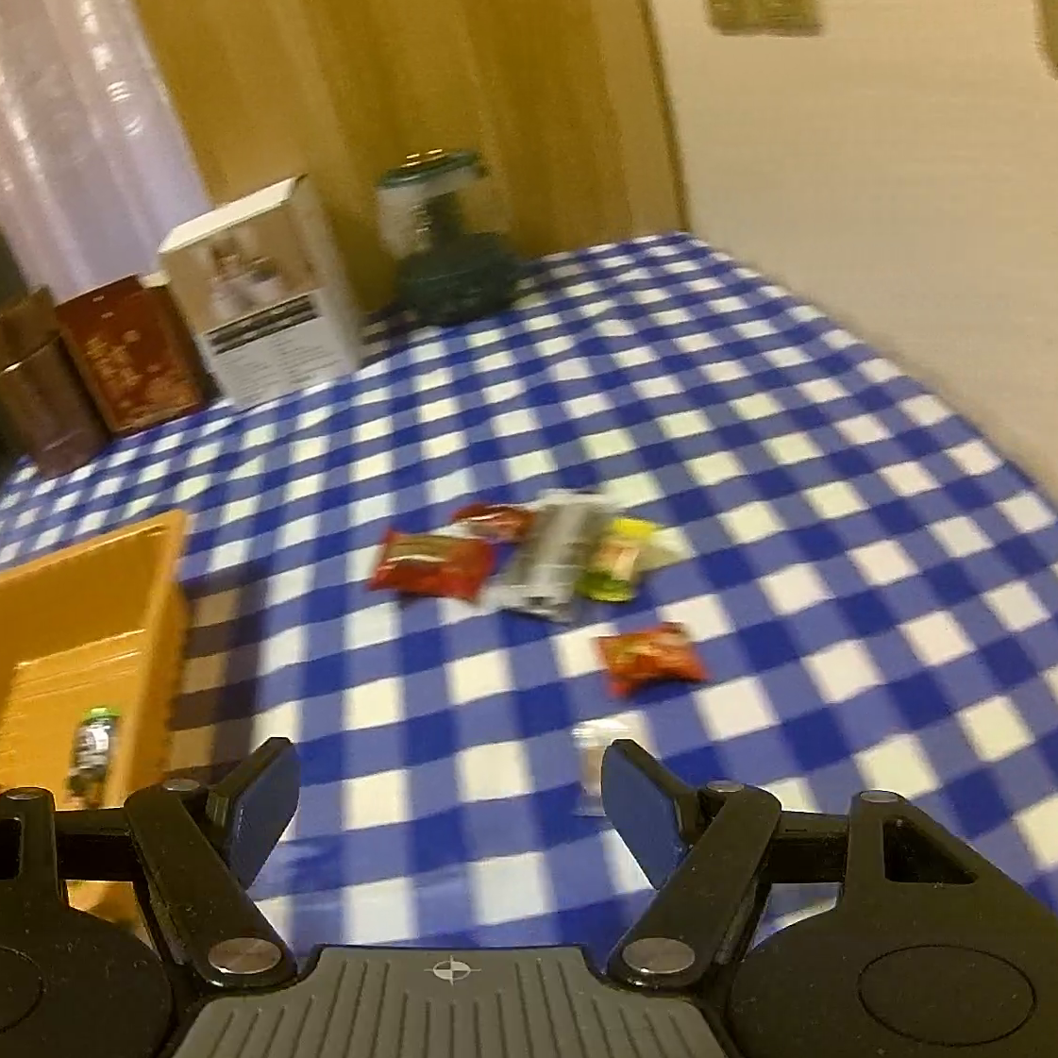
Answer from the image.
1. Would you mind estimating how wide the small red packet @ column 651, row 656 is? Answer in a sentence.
The real-world width of the small red packet @ column 651, row 656 is close to 2.6 centimetres.
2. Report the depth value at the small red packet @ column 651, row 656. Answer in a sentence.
The depth of the small red packet @ column 651, row 656 is 30.3 centimetres.
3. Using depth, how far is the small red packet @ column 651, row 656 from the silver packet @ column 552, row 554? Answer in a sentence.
As the crow flies, the small red packet @ column 651, row 656 to the silver packet @ column 552, row 554 is 8.3 centimetres.
